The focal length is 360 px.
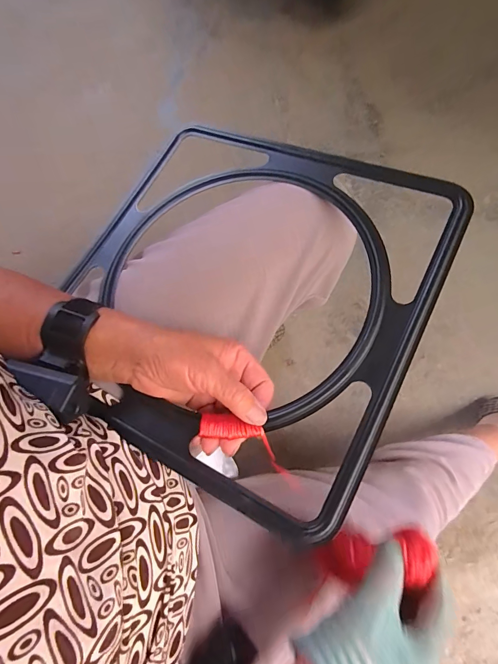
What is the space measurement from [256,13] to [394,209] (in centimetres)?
80.6

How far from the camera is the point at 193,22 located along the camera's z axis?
117.8 centimetres

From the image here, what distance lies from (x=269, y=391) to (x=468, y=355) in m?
0.751

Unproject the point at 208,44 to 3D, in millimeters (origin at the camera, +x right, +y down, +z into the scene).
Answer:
(-123, -878, 1121)

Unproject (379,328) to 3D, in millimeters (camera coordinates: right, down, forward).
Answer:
(107, -2, 293)

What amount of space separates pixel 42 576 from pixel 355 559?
248 mm

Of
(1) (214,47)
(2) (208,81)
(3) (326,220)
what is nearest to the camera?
(3) (326,220)

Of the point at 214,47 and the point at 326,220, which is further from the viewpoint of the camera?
the point at 214,47

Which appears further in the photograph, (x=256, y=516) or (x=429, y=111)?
(x=429, y=111)

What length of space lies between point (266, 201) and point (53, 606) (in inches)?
13.84

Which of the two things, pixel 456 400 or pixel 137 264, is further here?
pixel 456 400

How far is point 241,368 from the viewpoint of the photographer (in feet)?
1.015

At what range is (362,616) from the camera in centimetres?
24.9

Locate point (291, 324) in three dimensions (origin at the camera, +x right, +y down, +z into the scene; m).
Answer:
(0.102, -0.018, 0.856)

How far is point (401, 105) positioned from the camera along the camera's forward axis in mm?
1019

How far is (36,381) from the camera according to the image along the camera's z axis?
27.8cm

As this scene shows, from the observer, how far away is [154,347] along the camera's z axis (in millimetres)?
279

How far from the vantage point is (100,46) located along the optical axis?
3.959 feet

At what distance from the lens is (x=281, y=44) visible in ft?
3.702

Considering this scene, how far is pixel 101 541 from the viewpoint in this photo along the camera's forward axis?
0.760ft

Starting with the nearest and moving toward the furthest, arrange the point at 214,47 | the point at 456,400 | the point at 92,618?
the point at 92,618 < the point at 456,400 < the point at 214,47

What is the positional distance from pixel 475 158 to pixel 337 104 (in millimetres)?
397

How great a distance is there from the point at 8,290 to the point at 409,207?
2.964ft
